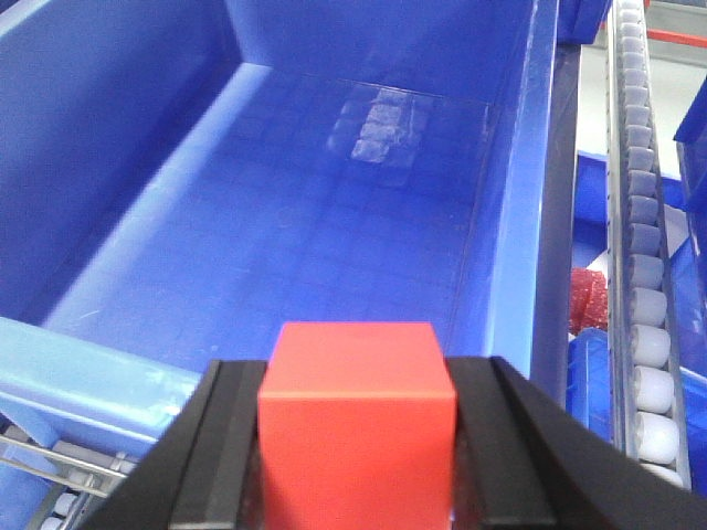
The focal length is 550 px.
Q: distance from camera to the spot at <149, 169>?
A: 51.1 cm
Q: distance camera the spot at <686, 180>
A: 53.0 cm
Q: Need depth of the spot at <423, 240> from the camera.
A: 46.5 cm
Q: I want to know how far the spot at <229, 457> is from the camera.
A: 8.1 cm
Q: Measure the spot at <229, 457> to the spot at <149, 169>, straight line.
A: 47.4 cm
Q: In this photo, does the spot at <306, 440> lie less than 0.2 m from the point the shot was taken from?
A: Yes
